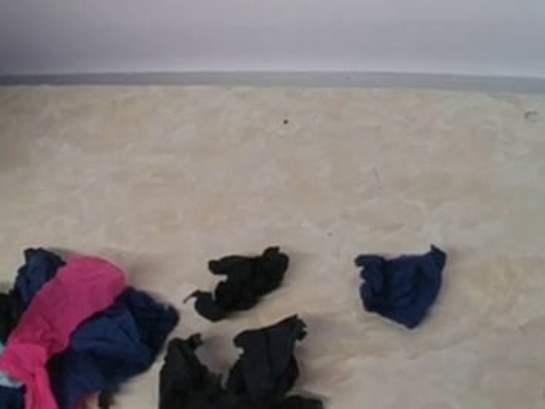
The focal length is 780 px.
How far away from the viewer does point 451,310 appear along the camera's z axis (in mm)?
432

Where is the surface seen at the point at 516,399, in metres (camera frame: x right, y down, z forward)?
(0.127, 0.098, 0.387)

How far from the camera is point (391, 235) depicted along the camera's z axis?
0.477 m

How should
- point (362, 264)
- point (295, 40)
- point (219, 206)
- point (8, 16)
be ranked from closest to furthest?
1. point (362, 264)
2. point (219, 206)
3. point (295, 40)
4. point (8, 16)

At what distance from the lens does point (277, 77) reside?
61.1 cm

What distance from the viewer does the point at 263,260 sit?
456 mm

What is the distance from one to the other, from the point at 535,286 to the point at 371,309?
9.5cm

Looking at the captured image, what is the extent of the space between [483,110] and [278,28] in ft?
0.553

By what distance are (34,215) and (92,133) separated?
0.292ft

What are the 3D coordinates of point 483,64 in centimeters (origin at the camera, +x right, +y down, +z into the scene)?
(15.8, -10.5, 57.9)

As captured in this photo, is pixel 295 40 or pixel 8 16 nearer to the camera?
pixel 295 40

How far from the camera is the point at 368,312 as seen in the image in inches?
17.26

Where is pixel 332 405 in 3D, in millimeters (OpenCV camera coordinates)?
(32, 105, 401)

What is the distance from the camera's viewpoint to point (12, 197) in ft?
1.827

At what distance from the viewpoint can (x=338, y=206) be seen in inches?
19.70

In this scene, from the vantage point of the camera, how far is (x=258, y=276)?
1.476 feet

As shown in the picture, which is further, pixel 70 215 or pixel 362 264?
pixel 70 215

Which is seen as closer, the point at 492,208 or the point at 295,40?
the point at 492,208

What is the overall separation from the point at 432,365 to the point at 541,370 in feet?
0.188

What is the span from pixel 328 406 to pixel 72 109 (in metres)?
0.348

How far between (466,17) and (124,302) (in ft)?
1.035

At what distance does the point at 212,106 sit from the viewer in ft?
1.944

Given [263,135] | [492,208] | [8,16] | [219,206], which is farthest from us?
[8,16]
